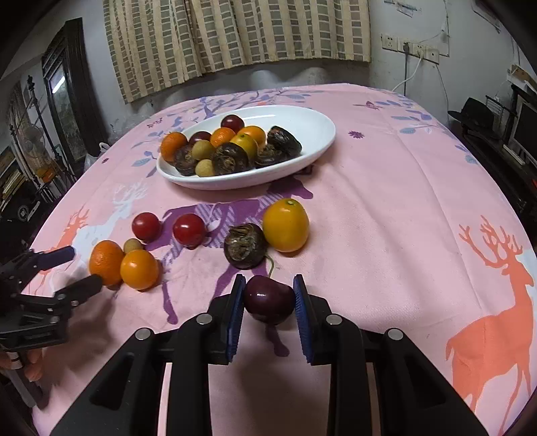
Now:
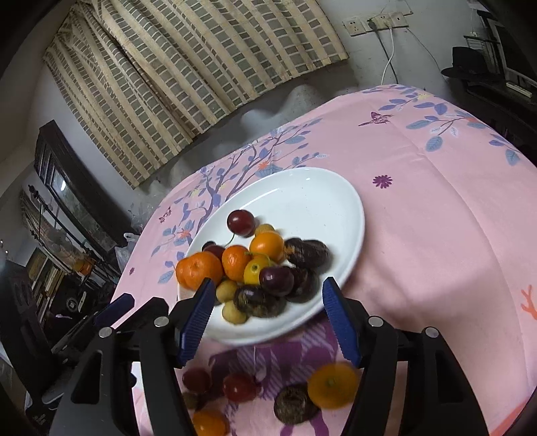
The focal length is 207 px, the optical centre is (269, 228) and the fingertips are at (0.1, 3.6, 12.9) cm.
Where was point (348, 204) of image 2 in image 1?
[325, 129]
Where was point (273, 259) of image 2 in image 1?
[256, 140]
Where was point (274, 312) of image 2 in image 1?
[242, 170]
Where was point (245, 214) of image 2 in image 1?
[239, 120]
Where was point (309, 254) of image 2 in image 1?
[287, 138]
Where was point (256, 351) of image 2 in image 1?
[215, 207]
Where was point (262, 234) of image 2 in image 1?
[250, 127]
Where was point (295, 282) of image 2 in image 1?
[269, 155]
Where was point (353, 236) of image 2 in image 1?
[321, 144]
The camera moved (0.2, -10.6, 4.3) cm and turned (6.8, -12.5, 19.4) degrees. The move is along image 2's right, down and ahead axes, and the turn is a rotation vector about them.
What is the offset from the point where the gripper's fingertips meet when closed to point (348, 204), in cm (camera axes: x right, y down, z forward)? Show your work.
Same point in image 1: (325, 129)
Lens distortion: too large to triangulate
Estimated depth ≈ 21.0 cm
Right of the camera ≈ 8.5 cm
Down from the camera ≈ -2.6 cm
From the fingertips = (right, down, depth) − fingertips = (8.5, -2.6, 21.0) − (0.1, 3.6, 12.9) = (8.4, -6.2, 8.1) cm
Between the fingers? no
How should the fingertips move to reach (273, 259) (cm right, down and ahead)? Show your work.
Same point in image 1: (256, 140)
Lens distortion: small
Without the rotation = (256, 140) rotated by (-6.8, 12.5, -19.4) degrees = (277, 169)
Parallax in y = 169 − 259 = -90 px
Pixels from centre = 169 − 228 = -59 px
Depth = (focal length × move down − pixels from centre × move ahead) / parallax = (207 × (-10.6) − (-59) × 4.3) / (-90) = (-2194.2 − (-253.7)) / (-90) = -1940.5 / (-90) = 21.6 cm
Right of the camera = (x − centre x) × depth / focal length = (273 − 269) × 21.6 / 207 = 0.4 cm
Down from the camera = (y − centre y) × depth / focal length = (259 − 228) × 21.6 / 207 = 3.2 cm
From the fingertips = (right, down, depth) − fingertips = (0.4, 3.2, 21.6) − (0.1, 3.6, 12.9) = (0.3, -0.4, 8.7) cm
Between the fingers? no
